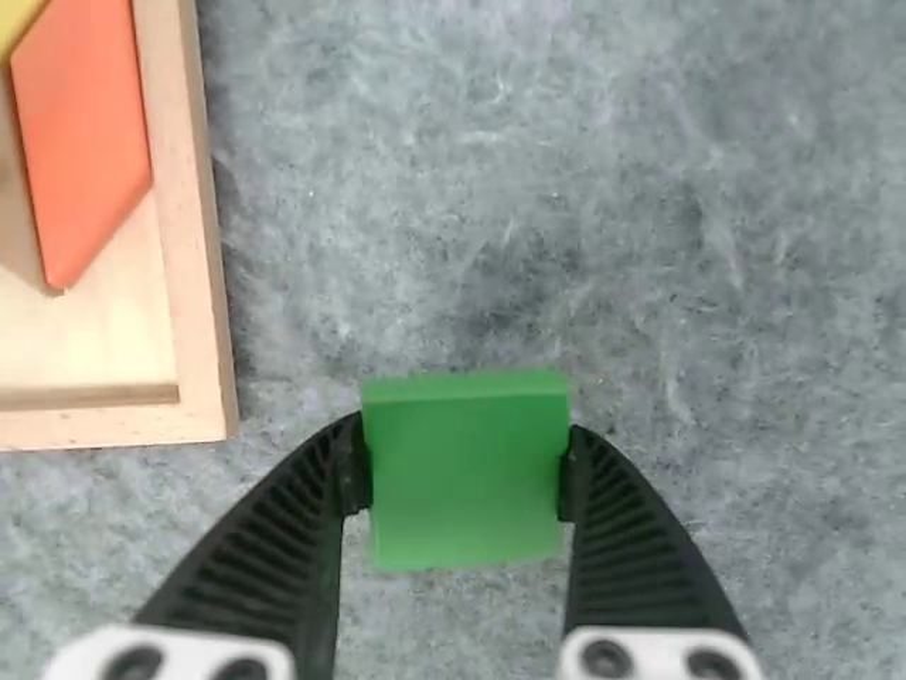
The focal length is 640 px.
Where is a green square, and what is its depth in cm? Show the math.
Position in the image: (467, 449)
Edges: (464, 375), (475, 563)
Apparent span = √((475 - 464)² + (563 - 375)²) = 188 px
True span ≈ 4.0 cm
Depth = focal length × true span / apparent span = 640 × 4.0 / 188 = 13.6 cm
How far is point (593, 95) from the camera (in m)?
0.15
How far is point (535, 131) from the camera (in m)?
0.15
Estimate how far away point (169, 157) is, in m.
0.14
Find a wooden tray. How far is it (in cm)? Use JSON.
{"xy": [121, 360], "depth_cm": 15.5}
